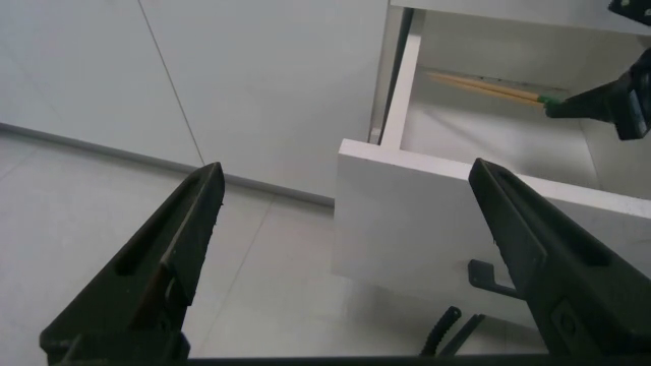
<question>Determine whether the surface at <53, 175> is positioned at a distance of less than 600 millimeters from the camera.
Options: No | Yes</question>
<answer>No</answer>
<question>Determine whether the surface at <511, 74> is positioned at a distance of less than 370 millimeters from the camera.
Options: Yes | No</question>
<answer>No</answer>
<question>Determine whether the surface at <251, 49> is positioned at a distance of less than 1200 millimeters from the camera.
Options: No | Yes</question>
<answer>Yes</answer>
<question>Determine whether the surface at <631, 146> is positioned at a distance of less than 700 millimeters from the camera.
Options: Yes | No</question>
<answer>Yes</answer>
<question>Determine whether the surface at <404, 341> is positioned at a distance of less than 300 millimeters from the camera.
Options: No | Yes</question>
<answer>No</answer>
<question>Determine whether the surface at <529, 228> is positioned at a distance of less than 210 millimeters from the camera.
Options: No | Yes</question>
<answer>Yes</answer>
